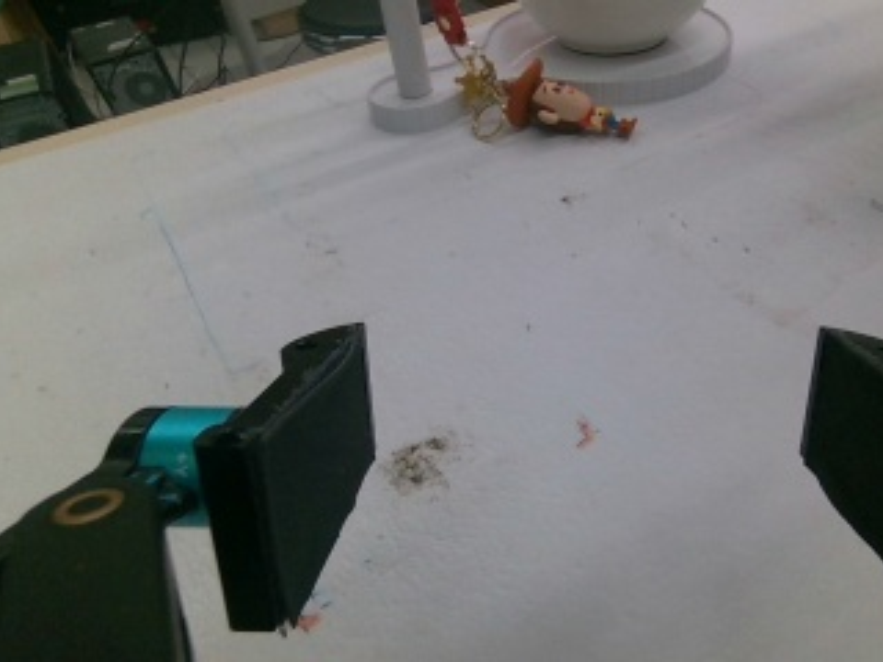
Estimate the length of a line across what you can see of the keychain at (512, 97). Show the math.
Physical size ≈ 5.5 cm
Edges: (485, 139), (538, 58)
Apparent size = √((538 − 485)² + (139 − 58)²) = 97 px
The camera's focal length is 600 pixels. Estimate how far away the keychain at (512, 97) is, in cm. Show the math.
Depth = focal length × physical size / apparent size = 600 × 5.5 / 97 = 34.0 cm
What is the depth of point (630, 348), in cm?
22.8
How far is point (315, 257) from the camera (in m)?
0.282
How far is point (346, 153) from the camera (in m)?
0.357
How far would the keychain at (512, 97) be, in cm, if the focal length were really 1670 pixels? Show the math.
Depth = focal length × physical size / apparent size = 1670 × 5.5 / 97 = 94.7 cm
